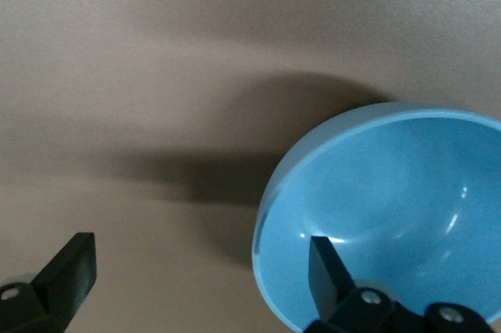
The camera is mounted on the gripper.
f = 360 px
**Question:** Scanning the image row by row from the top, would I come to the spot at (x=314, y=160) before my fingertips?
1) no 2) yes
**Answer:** 2)

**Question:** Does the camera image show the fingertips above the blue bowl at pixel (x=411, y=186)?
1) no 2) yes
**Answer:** 1)

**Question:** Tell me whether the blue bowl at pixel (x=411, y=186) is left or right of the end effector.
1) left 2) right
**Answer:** 2)

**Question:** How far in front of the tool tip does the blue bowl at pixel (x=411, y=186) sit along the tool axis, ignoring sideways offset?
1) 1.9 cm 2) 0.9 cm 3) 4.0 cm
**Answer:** 3)

